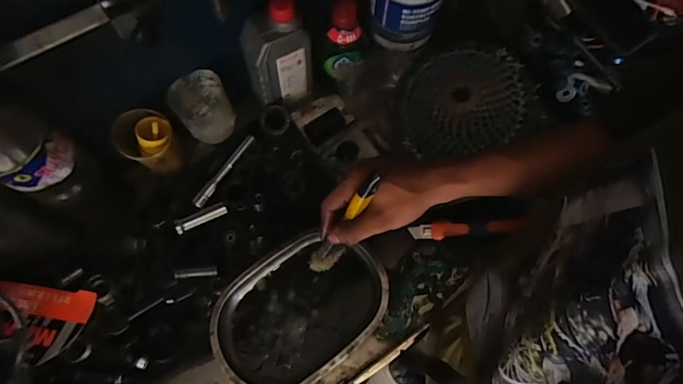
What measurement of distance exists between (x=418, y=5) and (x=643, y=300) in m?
0.439

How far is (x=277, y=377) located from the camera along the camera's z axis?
19.82 inches

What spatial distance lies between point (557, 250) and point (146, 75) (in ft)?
1.716

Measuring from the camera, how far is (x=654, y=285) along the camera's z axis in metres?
0.215

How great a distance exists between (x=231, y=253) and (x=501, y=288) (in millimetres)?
339

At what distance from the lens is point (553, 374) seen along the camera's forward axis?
0.969 ft

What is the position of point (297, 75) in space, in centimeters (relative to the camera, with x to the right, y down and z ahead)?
(-6.2, -16.3, 60.3)

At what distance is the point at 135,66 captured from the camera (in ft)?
1.833

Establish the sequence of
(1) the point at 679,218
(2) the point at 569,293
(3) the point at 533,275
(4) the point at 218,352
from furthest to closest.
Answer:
(4) the point at 218,352 → (3) the point at 533,275 → (2) the point at 569,293 → (1) the point at 679,218

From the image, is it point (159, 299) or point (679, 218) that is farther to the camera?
point (159, 299)

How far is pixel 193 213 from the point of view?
1.886 ft

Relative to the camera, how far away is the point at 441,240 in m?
0.571

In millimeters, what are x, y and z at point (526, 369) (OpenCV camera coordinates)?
(134, 128, 310)

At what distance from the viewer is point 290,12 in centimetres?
52.0

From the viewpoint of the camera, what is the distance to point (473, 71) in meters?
0.605

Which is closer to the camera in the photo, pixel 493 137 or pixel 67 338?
pixel 67 338

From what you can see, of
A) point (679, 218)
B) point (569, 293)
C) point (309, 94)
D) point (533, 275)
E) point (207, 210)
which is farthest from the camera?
point (309, 94)

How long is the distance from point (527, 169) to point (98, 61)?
52.5 centimetres

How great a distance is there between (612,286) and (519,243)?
1.055 feet

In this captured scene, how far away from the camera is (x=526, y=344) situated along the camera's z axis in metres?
0.307

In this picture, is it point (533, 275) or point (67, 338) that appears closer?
point (533, 275)

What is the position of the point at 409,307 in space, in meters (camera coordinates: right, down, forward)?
(0.085, 0.145, 0.541)

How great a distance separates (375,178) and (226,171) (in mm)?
271
